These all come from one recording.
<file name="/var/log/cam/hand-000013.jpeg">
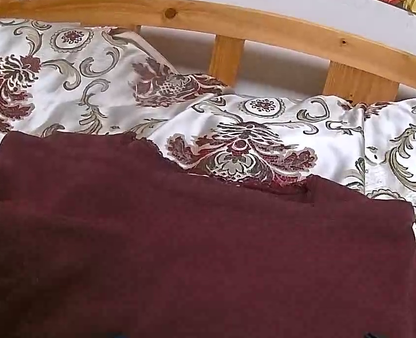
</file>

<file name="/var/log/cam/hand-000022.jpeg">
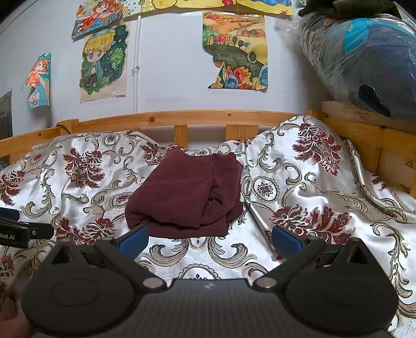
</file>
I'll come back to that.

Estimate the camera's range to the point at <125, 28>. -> 59.4 cm
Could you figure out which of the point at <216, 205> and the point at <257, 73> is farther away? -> The point at <257, 73>
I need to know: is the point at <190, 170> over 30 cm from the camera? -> Yes
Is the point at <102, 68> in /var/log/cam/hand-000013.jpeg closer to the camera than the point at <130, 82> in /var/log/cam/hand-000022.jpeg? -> Yes
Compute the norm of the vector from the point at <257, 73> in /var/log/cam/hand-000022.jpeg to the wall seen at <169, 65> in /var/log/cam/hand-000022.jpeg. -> 35.0 cm
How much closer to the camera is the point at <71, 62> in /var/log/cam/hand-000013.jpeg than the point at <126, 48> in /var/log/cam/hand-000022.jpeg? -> 10.3 cm
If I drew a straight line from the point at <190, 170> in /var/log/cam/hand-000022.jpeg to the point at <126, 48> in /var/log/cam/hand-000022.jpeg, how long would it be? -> 65.0 cm
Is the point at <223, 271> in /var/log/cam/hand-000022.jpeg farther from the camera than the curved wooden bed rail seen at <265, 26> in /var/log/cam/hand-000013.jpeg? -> No
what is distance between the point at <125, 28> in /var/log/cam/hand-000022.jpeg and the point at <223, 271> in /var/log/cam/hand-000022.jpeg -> 95.3 cm
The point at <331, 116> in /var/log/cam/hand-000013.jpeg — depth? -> 49.0 cm
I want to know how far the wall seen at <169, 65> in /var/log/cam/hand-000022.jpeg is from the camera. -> 66.4 cm
